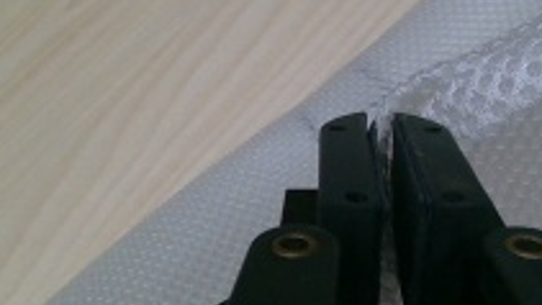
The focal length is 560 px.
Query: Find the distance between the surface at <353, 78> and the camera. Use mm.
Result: Approx. 236 millimeters
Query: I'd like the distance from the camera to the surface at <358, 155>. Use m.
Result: Approx. 0.095 meters
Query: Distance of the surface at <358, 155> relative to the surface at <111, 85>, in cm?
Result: Approx. 18.9 centimeters
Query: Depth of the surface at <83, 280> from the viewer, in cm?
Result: Approx. 22.9 centimeters
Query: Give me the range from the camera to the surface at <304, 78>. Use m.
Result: Approx. 0.243 meters
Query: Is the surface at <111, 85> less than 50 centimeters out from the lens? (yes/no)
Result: Yes
